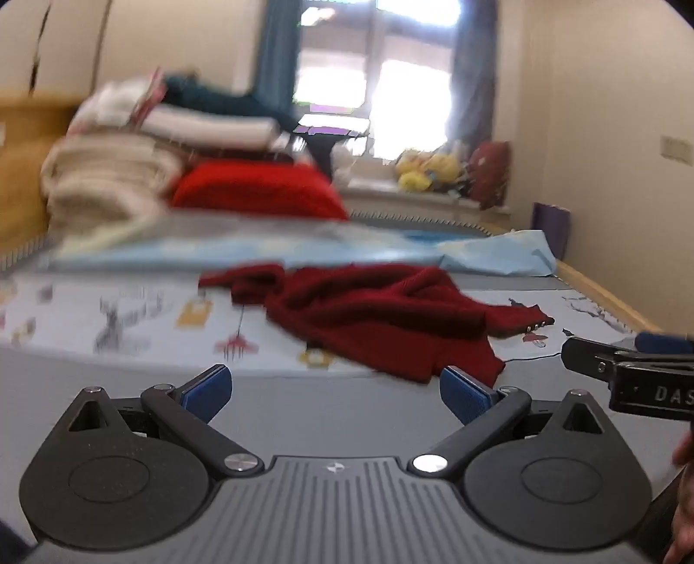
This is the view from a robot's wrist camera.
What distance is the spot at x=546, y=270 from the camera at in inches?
39.1
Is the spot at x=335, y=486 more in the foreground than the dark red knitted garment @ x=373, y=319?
Yes.
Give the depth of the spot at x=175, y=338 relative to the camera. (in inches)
20.2
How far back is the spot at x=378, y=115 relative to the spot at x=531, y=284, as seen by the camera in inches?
47.8
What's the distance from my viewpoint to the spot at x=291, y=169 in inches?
39.3
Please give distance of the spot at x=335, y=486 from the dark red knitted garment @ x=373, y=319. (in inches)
20.4
